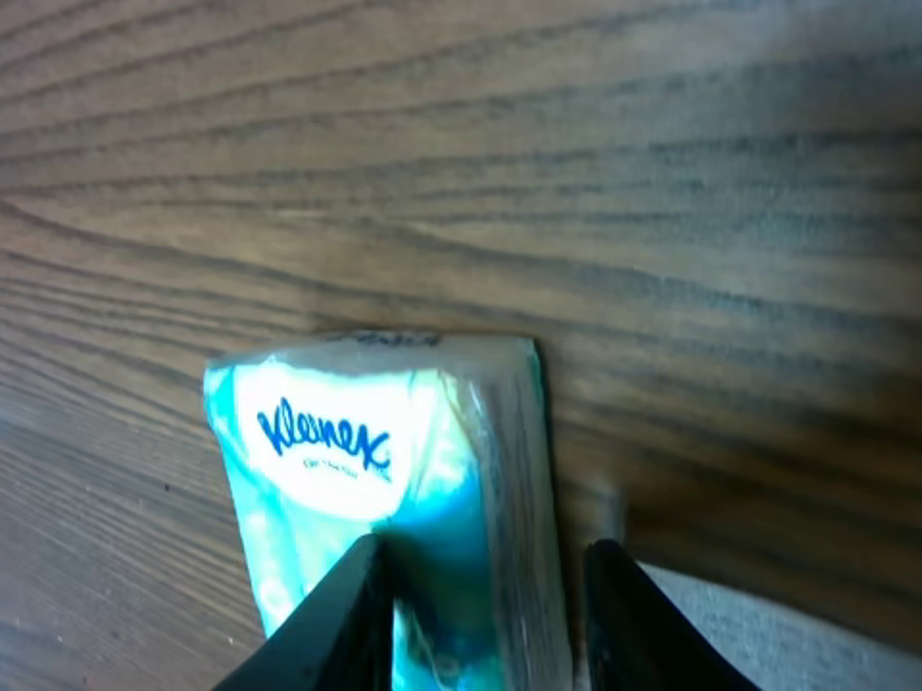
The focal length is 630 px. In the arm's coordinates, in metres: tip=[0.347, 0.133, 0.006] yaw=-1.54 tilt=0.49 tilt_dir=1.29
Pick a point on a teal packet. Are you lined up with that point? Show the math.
Teal packet: at (377, 423)
Going straight down, the gripper lands at: (504, 570)
Offset right in the picture ≈ -0.016 m
Offset up in the picture ≈ 0.024 m
Picture right, in the arm's axes = (cos(yaw), sin(yaw)) = (cos(-1.54), sin(-1.54)) = (0.031, -1.000)
Picture up, in the arm's axes = (-sin(yaw), cos(yaw)) = (1.000, 0.031)
Move = offset right × picture right + offset up × picture up = -0.016 × (0.031, -1.000) + 0.024 × (1.000, 0.031) = (0.024, 0.017) m
New position = tip + move = (0.347, 0.133) + (0.024, 0.017) = (0.371, 0.150) m
Length of the move = √(0.024² + 0.017²) = 0.029 m
Lined up (within 0.02 m)? 0.029 ≥ 0.02, so no
